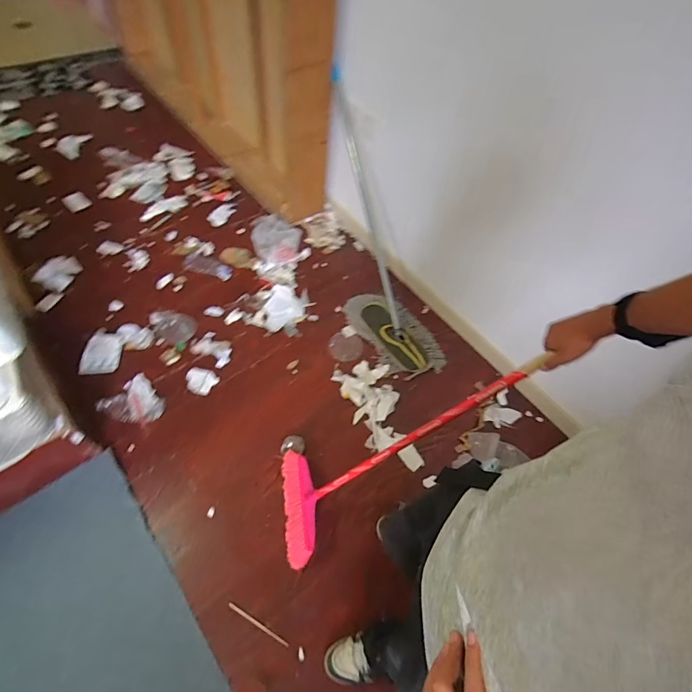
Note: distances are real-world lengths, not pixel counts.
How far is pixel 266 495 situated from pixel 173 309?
877 millimetres

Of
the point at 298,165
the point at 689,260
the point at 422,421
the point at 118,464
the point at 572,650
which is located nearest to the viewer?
the point at 572,650

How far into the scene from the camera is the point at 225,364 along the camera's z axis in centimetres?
152.1

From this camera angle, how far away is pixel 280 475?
1.290m

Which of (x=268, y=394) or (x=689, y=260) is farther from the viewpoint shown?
(x=268, y=394)

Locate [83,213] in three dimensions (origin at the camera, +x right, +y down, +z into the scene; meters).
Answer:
(-1.286, -0.648, 1.942)

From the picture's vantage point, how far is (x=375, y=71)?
1.285 meters

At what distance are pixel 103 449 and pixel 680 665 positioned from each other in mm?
1475

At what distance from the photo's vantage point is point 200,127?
2274 millimetres

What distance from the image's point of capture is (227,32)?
164.9 cm

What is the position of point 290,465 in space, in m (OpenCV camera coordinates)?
(-0.179, 0.386, 1.284)

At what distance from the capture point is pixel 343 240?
194.0 centimetres

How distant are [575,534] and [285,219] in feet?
6.438

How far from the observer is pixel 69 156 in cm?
216.4

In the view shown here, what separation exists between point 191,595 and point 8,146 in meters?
2.404

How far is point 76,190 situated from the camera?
200.4cm

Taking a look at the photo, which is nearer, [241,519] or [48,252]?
[241,519]

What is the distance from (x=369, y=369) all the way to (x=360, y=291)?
15.65 inches

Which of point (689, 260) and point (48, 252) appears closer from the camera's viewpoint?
point (689, 260)

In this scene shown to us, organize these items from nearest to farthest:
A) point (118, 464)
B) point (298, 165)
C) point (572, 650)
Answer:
point (572, 650)
point (118, 464)
point (298, 165)

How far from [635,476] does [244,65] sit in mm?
2085

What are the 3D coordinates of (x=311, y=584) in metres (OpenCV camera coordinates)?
(-0.101, 0.691, 1.149)

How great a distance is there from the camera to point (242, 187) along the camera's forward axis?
6.924 feet
